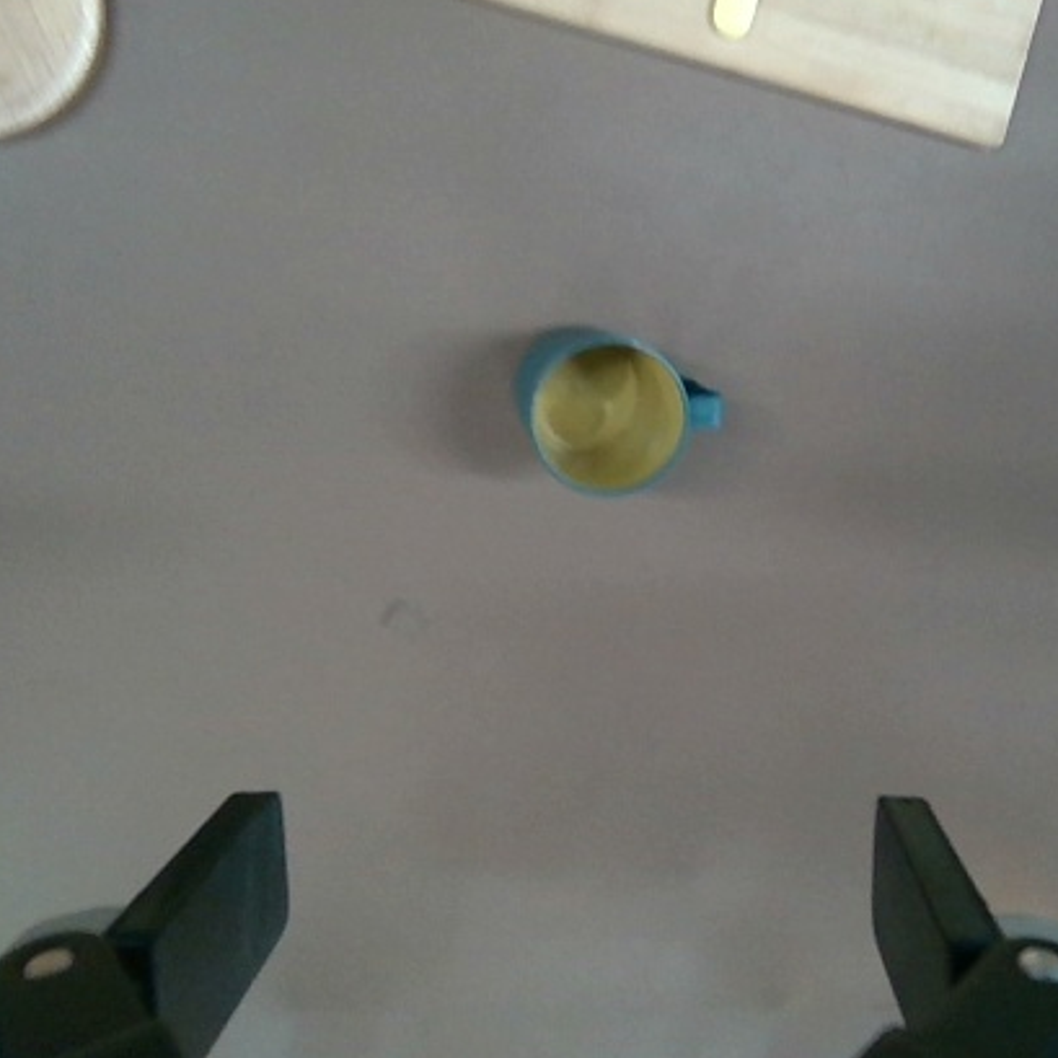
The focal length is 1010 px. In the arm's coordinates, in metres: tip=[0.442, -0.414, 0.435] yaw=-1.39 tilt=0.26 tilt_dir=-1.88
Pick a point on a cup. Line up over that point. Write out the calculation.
Cup: at (609, 412)
Where the gripper would land: (447, 428)
Error right in the image ≈ 0.095 m
Error up in the image ≈ 0.006 m
Image right, in the arm's axes = (cos(yaw), sin(yaw)) = (cos(-1.39), sin(-1.39)) = (0.180, -0.984)
Image up, in the arm's axes = (-sin(yaw), cos(yaw)) = (0.984, 0.180)
Move = error right * image right + error up * image up = 0.095 * (0.180, -0.984) + 0.006 * (0.984, 0.180) = (0.023, -0.092) m
New position = tip + move = (0.442, -0.414) + (0.023, -0.092) = (0.465, -0.506) m
Distance to move = sqrt(0.023^2 + (-0.092)^2) = 0.095 m
Lined up to begin with (within 0.02 m)? 0.095 >= 0.02, so no
